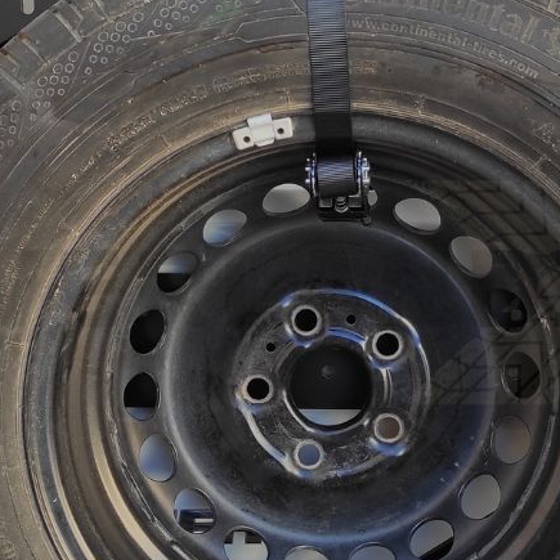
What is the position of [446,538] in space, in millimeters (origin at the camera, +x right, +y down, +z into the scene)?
(207, 323, 1307)

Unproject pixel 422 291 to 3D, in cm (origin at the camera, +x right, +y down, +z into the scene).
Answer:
(18, 1, 130)

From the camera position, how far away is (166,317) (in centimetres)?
130

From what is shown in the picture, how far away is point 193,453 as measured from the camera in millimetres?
1304

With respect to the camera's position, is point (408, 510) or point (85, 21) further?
point (408, 510)

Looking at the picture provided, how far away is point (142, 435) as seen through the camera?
130 centimetres

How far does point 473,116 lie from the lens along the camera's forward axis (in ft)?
3.61

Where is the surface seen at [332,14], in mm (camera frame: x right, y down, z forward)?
(54, -271, 1085)

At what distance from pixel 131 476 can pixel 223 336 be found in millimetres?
203

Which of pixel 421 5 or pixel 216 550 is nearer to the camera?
pixel 421 5

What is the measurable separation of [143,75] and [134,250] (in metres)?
0.21

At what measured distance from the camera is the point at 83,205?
1113mm

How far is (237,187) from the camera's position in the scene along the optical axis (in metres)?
1.22

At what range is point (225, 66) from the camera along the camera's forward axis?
1.09 metres

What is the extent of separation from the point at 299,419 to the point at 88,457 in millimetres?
268

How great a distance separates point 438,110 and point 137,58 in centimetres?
32

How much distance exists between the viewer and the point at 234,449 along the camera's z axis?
1.31m

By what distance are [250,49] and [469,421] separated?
1.74ft

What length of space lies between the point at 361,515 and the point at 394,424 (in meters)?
0.12

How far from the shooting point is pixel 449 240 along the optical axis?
128cm
